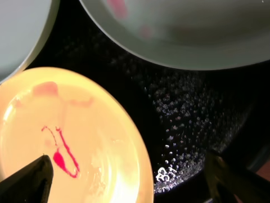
Does the yellow plate near (57, 129) lie on the left-hand or right-hand side of the gripper? Hmm, left.
Going 30 millimetres along the direction the fingers point: short of the yellow plate near (57, 129) still? Yes.
